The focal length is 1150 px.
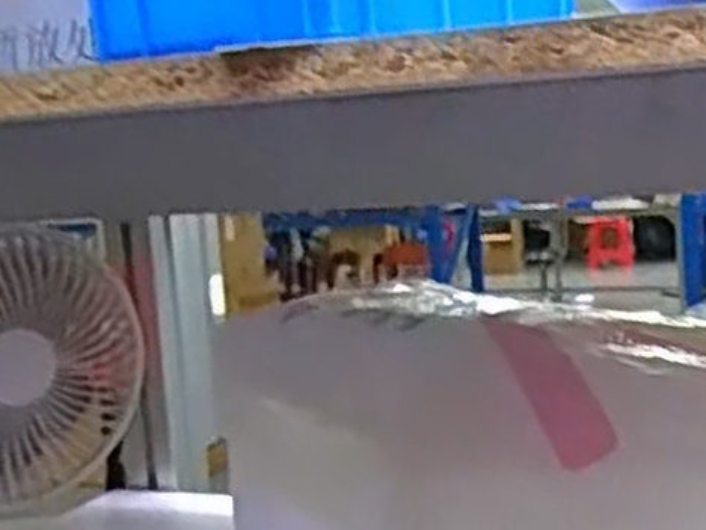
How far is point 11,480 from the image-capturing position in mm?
656

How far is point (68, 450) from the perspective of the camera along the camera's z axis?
2.232ft

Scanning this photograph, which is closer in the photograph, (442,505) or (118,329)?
(442,505)

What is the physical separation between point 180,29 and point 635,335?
0.232 metres

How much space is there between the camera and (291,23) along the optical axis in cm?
40.3

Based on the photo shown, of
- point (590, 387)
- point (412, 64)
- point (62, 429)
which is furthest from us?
point (62, 429)

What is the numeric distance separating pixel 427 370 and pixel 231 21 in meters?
0.175

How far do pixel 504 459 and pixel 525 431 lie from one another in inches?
0.56

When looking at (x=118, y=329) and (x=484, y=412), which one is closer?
(x=484, y=412)

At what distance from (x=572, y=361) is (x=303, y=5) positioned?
0.191 m

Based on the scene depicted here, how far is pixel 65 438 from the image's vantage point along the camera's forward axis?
67.7 cm

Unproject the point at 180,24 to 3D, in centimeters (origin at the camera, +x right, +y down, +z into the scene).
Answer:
(-6.3, -8.9, 43.5)

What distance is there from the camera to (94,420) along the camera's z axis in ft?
2.255

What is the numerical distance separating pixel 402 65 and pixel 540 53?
1.70 inches

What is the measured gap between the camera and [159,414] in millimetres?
835

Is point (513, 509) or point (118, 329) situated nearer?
point (513, 509)

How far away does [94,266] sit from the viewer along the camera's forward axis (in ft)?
2.145

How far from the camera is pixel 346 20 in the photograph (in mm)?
400

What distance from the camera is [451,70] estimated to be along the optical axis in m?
0.338

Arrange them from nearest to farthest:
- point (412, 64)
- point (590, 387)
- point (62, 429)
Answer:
point (412, 64)
point (590, 387)
point (62, 429)

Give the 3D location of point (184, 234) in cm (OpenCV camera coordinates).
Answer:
(-11.5, -2.1, 82.7)

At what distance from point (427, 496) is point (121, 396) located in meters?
0.284

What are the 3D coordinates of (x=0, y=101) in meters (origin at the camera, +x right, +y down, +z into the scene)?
(-0.117, -0.055, 0.406)
